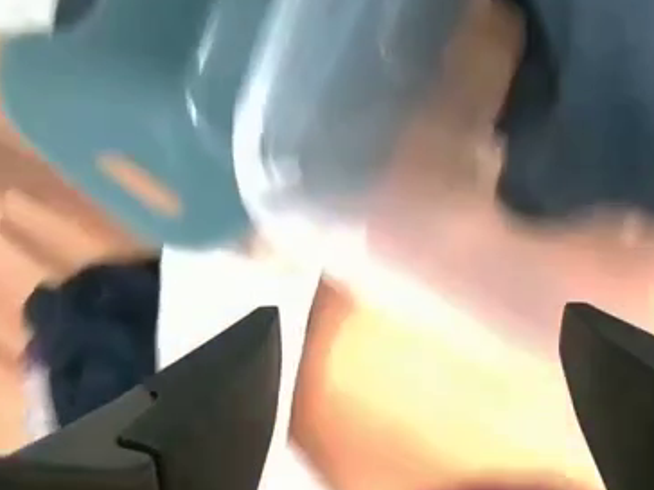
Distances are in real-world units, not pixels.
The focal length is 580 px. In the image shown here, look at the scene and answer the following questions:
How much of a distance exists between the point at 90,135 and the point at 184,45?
0.304 feet

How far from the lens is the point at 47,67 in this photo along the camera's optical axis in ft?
1.050

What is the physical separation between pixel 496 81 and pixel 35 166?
0.386 m

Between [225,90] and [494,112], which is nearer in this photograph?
[494,112]

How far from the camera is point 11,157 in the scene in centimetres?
50.8

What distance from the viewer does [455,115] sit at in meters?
0.297

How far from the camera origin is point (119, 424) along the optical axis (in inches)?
2.56

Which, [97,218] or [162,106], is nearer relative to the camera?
[162,106]

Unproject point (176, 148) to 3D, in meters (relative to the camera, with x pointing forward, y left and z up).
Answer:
(0.343, 0.086, 0.057)

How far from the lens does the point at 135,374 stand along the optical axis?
1.201 feet

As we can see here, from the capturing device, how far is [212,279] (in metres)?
0.332

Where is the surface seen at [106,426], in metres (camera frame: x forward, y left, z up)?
(0.065, 0.024, -0.019)

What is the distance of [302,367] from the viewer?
0.360m

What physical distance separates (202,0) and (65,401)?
0.930 ft

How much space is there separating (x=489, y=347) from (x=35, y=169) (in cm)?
39.5

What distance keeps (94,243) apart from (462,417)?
0.305 metres

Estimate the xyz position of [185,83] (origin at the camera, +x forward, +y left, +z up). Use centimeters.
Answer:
(37.3, 8.9, 10.3)

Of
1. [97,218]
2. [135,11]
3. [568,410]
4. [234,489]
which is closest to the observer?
[234,489]

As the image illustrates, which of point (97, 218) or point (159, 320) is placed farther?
point (97, 218)

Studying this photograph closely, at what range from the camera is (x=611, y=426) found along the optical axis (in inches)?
3.34

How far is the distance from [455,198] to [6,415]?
0.449 metres

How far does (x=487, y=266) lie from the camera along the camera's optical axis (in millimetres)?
295

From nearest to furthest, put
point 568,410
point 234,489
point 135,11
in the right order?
point 234,489, point 568,410, point 135,11
